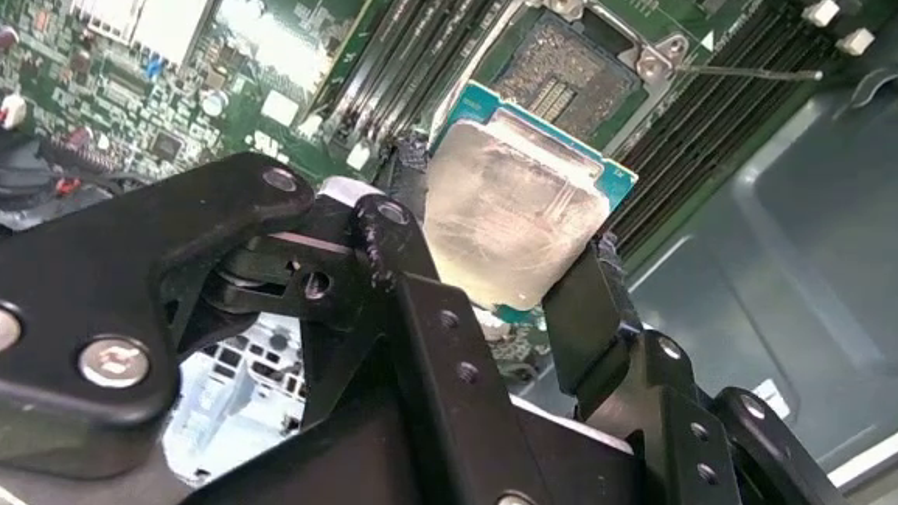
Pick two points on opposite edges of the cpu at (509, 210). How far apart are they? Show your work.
Real span ≈ 4.2 cm
Endpoints: (430, 163), (580, 253)
Apparent span = √((580 - 430)² + (253 - 163)²) = 175 px
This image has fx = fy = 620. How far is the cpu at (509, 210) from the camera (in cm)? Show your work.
Distance = focal length · real span / apparent span = 620 · 4.2 / 175 = 14.9 cm
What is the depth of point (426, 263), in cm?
10.3
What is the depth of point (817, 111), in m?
0.260
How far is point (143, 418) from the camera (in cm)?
5.8
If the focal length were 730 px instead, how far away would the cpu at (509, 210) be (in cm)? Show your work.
Distance = focal length · real span / apparent span = 730 · 4.2 / 175 = 17.5 cm
